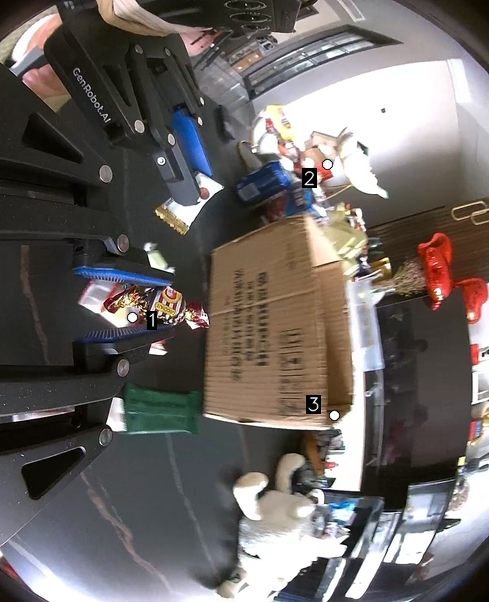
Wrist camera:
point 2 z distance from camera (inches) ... 78
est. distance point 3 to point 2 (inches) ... 100
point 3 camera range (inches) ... 9
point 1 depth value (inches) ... 9
